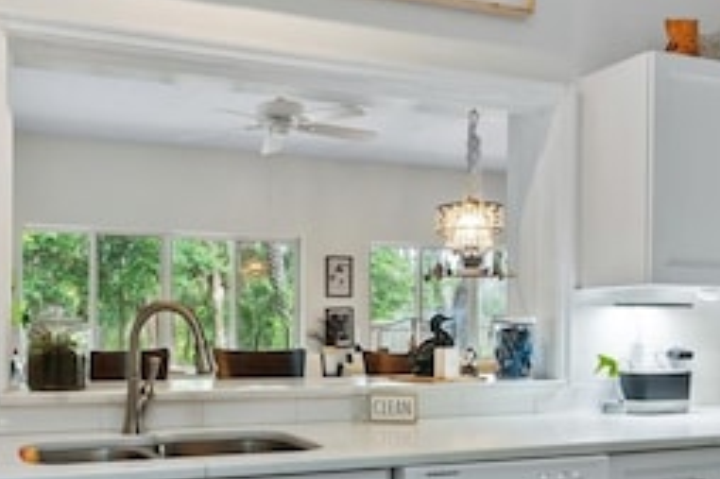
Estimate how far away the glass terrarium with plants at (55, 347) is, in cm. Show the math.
Edges: (55, 316), (55, 391)
Real span ≈ 22.6 cm
Apparent span = 391 - 316 = 75 px
Focal length ≈ 870 px
Distance from the camera = focal length × real span / apparent span = 870 × 22.6 / 75 = 262.2 cm
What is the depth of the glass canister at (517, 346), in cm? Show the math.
Edges: (513, 319), (513, 380)
Real span ≈ 22.4 cm
Apparent span = 380 - 319 = 61 px
Distance from the camera = focal length × real span / apparent span = 870 × 22.4 / 61 = 319.5 cm
